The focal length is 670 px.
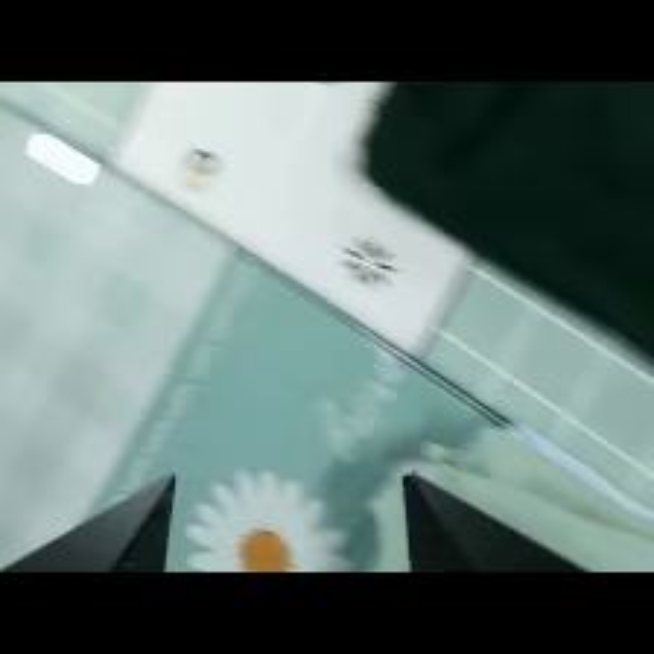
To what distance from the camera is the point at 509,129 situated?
1.474ft

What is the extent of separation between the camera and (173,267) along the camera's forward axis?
0.533m

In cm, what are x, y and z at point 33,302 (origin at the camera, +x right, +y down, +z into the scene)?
(-21.0, -5.3, 56.1)

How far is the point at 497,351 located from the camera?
1.541 ft

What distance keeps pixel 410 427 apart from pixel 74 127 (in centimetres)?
36.2

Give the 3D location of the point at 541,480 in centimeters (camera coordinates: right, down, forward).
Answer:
(17.3, 7.7, 45.1)

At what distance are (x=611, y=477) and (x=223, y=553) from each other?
0.275 meters

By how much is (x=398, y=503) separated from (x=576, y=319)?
0.579 ft

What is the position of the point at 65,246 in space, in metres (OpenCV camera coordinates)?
(-0.182, -0.099, 0.557)

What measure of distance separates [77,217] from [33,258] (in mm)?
52

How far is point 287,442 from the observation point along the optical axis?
1.631 ft

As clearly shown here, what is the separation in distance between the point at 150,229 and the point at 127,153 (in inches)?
2.48

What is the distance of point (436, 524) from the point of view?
166 millimetres

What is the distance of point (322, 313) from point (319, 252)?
46mm

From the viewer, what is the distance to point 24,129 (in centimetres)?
57.2

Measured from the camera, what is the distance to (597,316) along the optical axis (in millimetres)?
450

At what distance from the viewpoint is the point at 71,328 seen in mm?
550

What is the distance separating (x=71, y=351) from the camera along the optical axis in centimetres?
54.9
